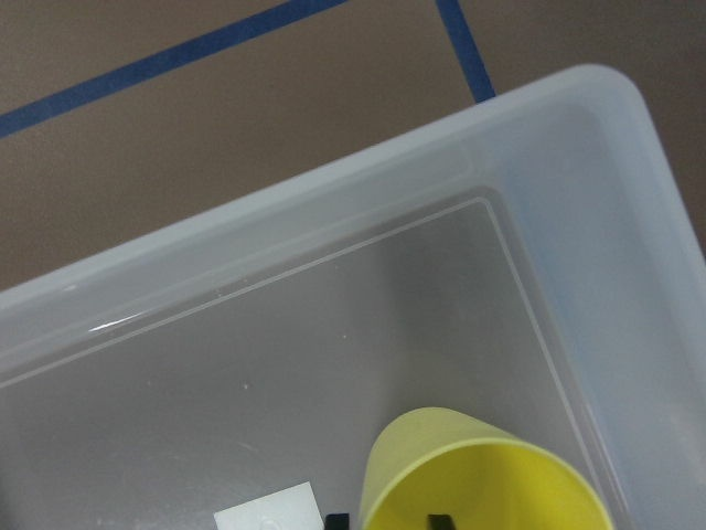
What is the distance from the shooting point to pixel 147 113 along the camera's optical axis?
0.760 feet

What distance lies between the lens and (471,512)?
0.706ft

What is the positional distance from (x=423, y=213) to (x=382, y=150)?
0.104 metres

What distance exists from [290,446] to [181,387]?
55mm

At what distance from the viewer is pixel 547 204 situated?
7.91 inches

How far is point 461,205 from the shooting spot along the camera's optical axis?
0.230 metres

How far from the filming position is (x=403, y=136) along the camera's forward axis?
130mm

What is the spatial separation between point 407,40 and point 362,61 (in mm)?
23

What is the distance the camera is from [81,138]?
23.1 cm

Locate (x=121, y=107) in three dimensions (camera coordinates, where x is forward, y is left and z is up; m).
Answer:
(0.232, 0.105, 0.072)

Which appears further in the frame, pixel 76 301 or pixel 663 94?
pixel 663 94

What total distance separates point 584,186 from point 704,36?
13.6cm

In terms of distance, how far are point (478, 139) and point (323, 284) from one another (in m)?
0.104

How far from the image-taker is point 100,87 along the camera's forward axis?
9.13 inches

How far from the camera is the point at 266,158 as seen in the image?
0.761 ft

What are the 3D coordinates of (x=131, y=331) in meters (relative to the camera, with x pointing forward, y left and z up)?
(0.228, 0.099, -0.028)

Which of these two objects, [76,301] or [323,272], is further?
[323,272]

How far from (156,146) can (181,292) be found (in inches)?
2.63

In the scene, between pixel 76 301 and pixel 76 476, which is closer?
pixel 76 301

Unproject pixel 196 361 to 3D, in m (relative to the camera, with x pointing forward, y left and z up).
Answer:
(0.228, 0.070, -0.042)

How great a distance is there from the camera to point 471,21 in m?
0.233
